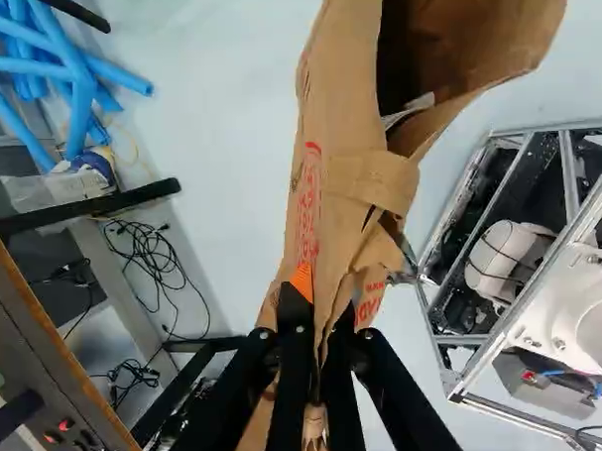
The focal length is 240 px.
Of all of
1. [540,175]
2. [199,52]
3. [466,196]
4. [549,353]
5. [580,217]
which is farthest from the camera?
[199,52]

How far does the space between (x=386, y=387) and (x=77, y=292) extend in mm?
1572

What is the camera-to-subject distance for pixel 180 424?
118.6cm

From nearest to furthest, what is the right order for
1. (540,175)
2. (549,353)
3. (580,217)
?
(580,217), (549,353), (540,175)

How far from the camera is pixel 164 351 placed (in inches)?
59.30

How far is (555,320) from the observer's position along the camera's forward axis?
1.068 feet

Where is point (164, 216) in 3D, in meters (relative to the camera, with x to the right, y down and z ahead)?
(-0.670, -0.041, 1.203)

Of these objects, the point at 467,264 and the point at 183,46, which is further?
the point at 183,46

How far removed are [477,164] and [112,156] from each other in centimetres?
150.6

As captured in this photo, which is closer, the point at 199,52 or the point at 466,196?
the point at 466,196

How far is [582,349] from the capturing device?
0.316m

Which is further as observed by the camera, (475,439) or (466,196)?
(475,439)

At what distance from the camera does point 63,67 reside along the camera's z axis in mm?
957

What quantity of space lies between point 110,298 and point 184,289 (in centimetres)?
39.3

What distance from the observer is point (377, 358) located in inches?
4.21

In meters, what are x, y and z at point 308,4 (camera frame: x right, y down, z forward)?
(0.026, -0.708, 0.775)

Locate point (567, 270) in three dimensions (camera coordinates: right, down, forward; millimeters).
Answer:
(390, 65, 312)

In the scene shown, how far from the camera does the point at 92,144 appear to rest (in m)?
1.143

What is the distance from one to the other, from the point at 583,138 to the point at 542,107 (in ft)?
1.548

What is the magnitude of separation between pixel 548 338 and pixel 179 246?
1355mm

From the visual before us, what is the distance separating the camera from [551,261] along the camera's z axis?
0.322 m

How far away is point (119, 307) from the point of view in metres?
1.340

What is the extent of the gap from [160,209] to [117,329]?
0.725m
